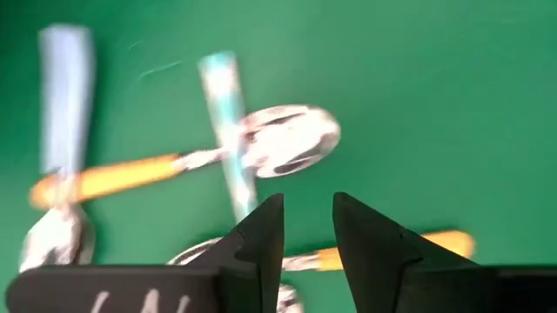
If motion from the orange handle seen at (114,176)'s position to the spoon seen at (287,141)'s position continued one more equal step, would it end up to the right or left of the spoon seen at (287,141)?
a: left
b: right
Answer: b
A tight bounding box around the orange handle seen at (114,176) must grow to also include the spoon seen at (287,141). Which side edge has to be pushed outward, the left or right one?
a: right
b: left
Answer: a
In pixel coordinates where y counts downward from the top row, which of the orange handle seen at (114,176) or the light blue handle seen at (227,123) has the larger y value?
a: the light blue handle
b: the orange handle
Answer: b
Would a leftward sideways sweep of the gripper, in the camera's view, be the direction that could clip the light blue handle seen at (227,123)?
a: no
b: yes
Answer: b
